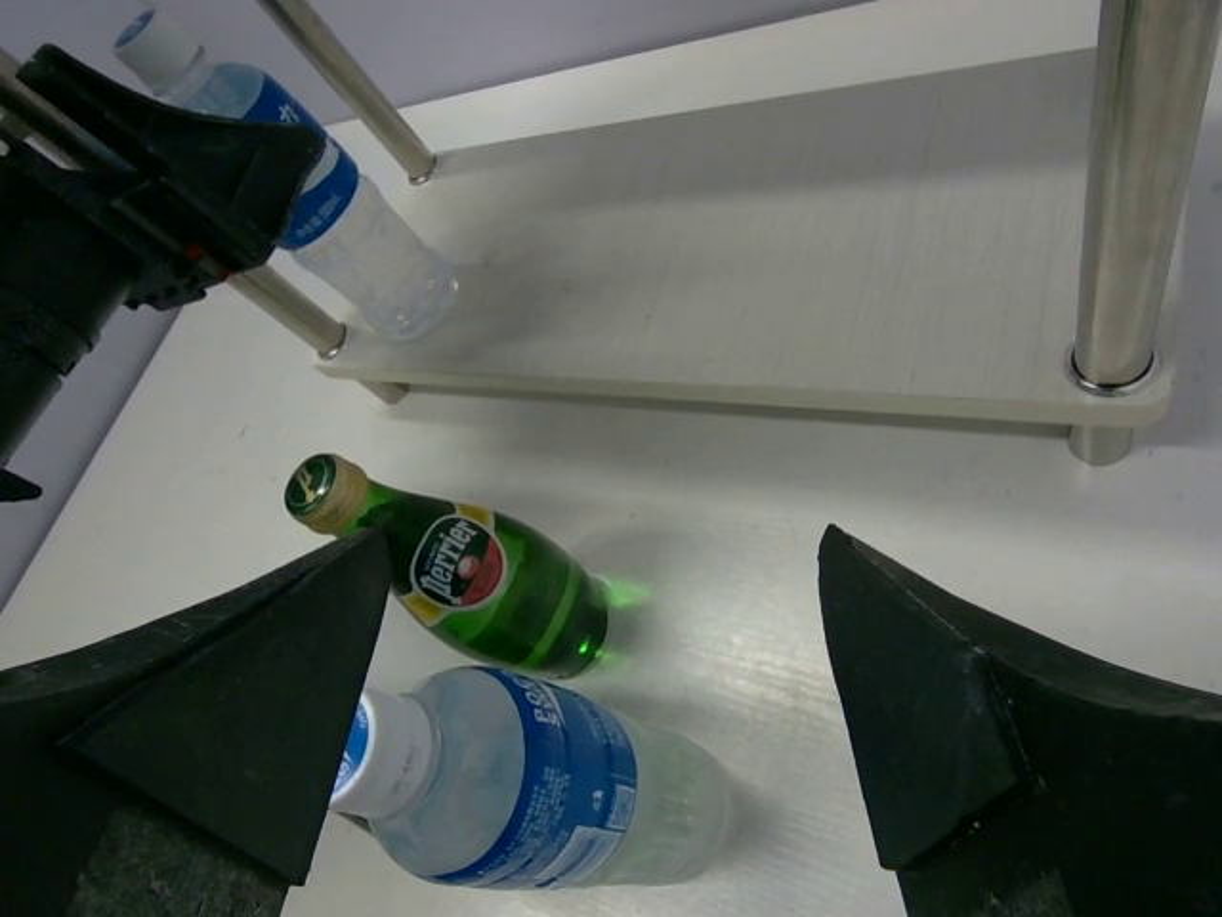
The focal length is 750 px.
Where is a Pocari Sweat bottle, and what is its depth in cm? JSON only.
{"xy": [346, 234], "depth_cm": 41.5}
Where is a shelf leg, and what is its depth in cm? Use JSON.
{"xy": [1156, 42], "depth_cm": 17.3}
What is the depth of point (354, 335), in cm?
51.7
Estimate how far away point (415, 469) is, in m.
0.527
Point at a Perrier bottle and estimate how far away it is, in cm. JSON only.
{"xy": [478, 574], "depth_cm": 31.9}
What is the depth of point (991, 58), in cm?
46.2
